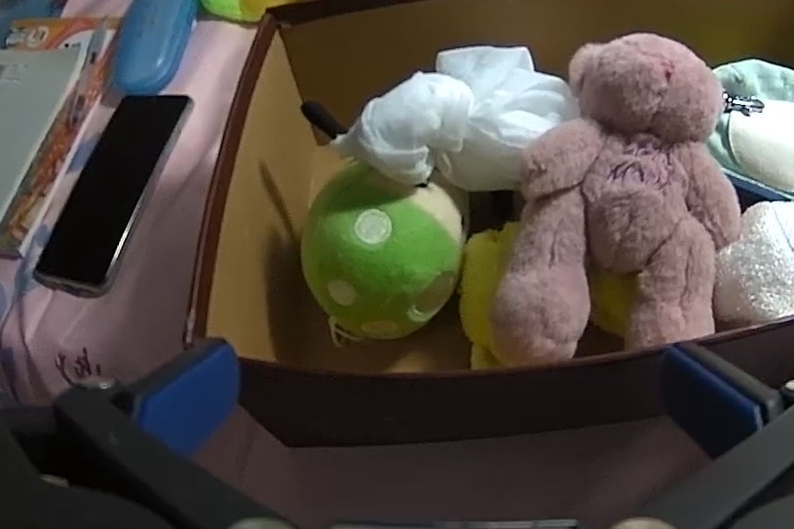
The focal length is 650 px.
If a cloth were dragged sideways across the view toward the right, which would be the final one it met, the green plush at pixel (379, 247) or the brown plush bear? the brown plush bear
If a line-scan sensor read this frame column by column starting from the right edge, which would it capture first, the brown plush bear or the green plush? the brown plush bear
